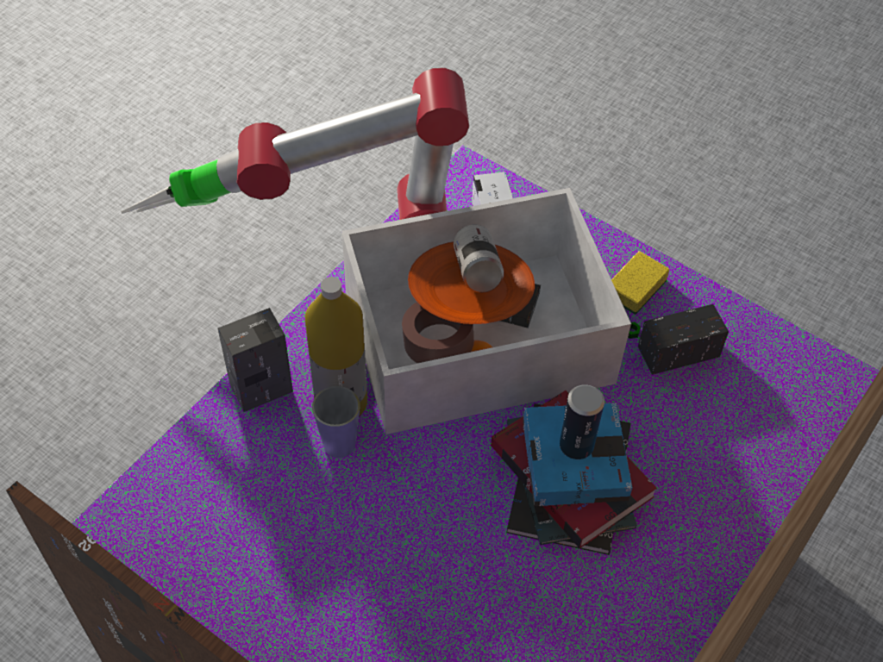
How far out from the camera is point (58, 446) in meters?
2.746

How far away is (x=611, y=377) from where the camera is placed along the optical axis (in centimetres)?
202.2

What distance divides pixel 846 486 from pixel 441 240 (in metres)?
1.227

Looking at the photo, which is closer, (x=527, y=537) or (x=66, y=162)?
(x=527, y=537)

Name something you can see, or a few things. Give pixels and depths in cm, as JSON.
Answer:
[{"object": "cup", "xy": [337, 412], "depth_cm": 193.7}]

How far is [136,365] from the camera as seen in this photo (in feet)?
9.453

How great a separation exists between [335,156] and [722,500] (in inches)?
32.36

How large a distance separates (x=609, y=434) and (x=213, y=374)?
1283 millimetres

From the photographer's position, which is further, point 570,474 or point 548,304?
point 548,304

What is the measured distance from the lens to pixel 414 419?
196.1 centimetres

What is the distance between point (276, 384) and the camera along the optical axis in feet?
6.490

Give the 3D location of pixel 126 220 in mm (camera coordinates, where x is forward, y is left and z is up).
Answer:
(3151, 821, 289)

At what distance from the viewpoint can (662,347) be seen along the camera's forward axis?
6.547 feet

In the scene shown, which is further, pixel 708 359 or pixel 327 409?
pixel 708 359

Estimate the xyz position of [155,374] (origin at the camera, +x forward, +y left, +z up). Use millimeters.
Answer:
(2868, 678, -103)

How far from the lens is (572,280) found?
213.9 centimetres

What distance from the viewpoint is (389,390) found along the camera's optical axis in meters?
1.874

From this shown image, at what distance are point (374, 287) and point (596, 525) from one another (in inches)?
23.53
